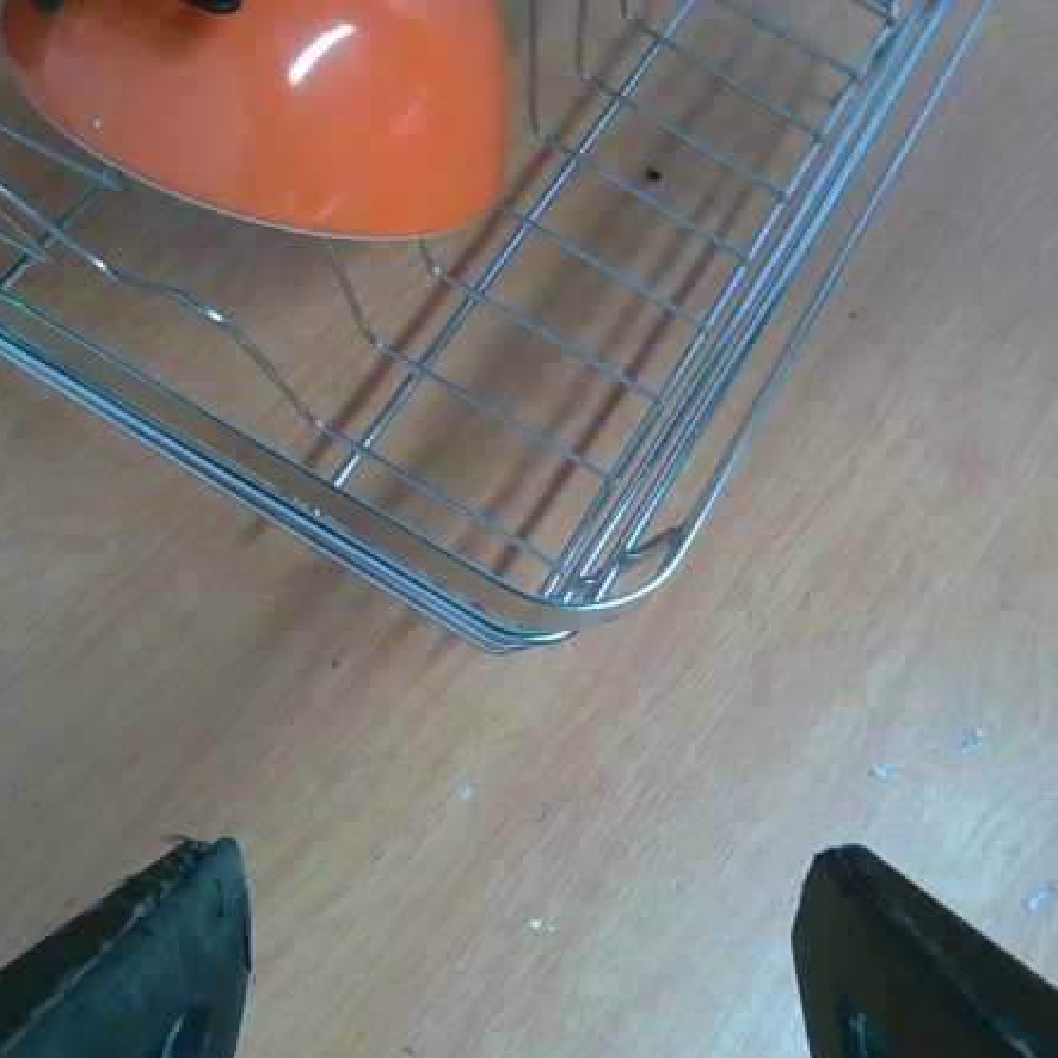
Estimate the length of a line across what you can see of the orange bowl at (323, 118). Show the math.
Actual size ≈ 9.7 cm
Edge pixels: (51, 119), (505, 119)
Size in pixels = 505 - 51 = 454 px
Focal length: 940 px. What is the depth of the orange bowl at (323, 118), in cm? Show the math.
Distance = focal length * actual size / size in pixels = 940 * 9.7 / 454 = 20.1 cm
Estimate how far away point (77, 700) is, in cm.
24.7
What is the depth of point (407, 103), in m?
0.193
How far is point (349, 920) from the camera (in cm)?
23.8
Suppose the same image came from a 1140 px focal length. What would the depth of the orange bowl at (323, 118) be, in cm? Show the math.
Distance = focal length * actual size / size in pixels = 1140 * 9.7 / 454 = 24.4 cm
